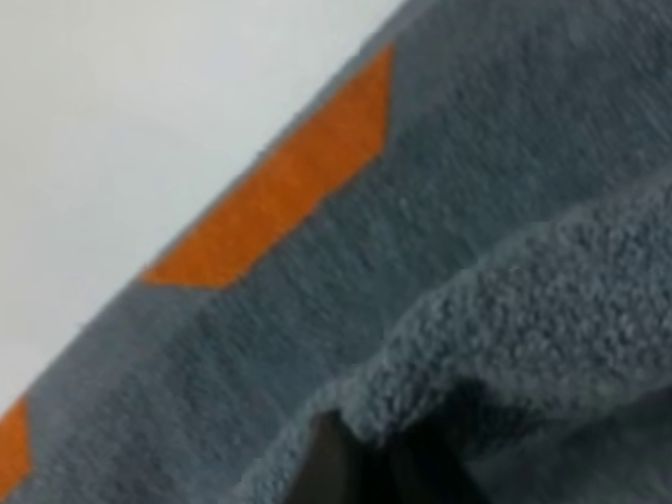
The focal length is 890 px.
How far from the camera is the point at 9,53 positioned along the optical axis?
24.3 cm

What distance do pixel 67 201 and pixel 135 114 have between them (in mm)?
34

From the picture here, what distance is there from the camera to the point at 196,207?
0.772 ft

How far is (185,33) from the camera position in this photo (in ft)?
0.736

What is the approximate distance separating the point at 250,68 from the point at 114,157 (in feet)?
0.155

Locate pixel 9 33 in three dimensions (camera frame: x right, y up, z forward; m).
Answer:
(-0.088, 0.059, 0.241)

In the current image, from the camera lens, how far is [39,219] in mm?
253

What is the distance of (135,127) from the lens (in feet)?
0.772

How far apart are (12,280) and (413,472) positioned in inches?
7.60

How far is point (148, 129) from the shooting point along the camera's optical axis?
0.234 metres

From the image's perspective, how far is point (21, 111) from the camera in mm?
246

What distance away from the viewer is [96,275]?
251mm

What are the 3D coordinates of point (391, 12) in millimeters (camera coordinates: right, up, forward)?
(13, 55, 206)

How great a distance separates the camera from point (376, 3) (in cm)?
20.7

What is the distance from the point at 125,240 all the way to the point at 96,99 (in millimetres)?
38

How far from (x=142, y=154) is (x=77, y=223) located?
0.030 meters

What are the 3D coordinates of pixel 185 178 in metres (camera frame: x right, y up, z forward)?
(-0.039, 0.019, 0.234)

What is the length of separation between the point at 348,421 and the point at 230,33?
136 mm
